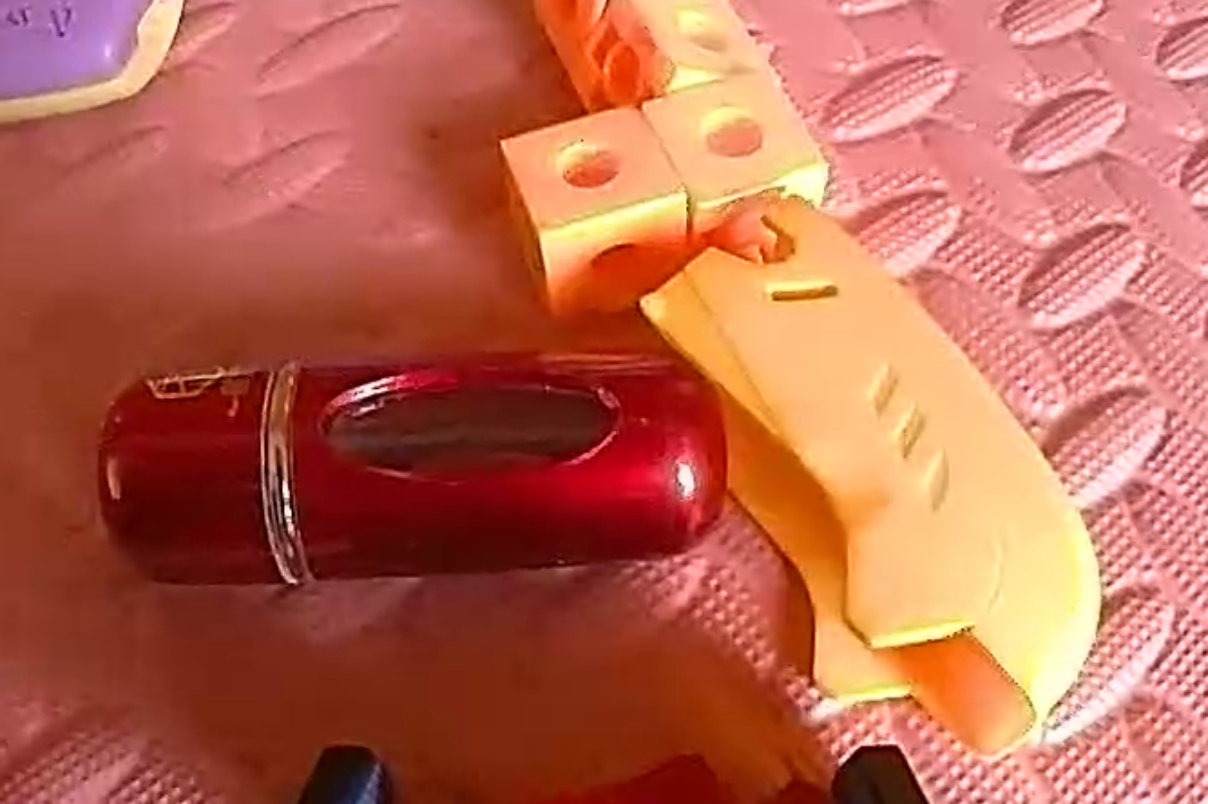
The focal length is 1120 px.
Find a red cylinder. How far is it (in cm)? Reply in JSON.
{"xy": [431, 466], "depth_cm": 11.8}
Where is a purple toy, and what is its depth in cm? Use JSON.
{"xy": [9, 26], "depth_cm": 14.9}
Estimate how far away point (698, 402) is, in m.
0.122
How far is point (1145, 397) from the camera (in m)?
0.149
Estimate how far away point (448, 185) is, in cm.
16.4
